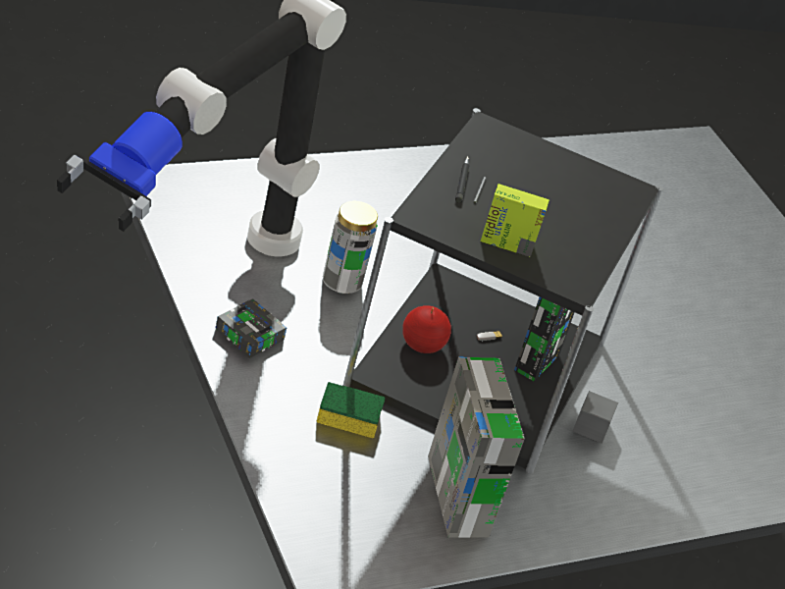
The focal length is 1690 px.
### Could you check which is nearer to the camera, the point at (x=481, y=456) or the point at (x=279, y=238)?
the point at (x=481, y=456)

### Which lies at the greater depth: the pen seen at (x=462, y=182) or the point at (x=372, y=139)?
the point at (x=372, y=139)

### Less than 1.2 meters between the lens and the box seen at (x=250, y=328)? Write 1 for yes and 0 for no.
0

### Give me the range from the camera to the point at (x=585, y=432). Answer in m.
2.62 meters

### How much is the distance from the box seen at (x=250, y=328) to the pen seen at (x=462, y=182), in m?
0.41 meters

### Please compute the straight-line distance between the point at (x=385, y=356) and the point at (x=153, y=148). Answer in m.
0.52 meters

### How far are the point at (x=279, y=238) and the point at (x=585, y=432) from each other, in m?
0.60 meters

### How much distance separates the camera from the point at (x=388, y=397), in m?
2.58 meters

